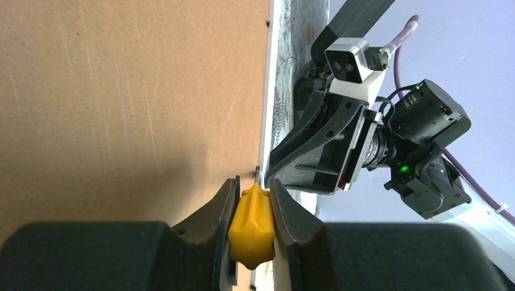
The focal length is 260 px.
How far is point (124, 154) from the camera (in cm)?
10.4
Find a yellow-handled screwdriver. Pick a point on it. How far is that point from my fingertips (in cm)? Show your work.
Where the fingertips would meet: at (254, 181), depth ≈ 14.9 cm
Yellow-handled screwdriver: at (251, 233), depth ≈ 8.2 cm
Ahead = object depth − fingertip depth = 8.2 − 14.9 = -6.7 cm
Right of the fingertips ≈ 0.0 cm
Down from the fingertips ≈ 0.8 cm
Straight-line distance = √(ahead² + right² + down²) = √((-6.7)² + 0.0² + 0.8²) = 6.7 cm
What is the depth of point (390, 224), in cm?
3.4
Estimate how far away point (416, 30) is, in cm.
66.0
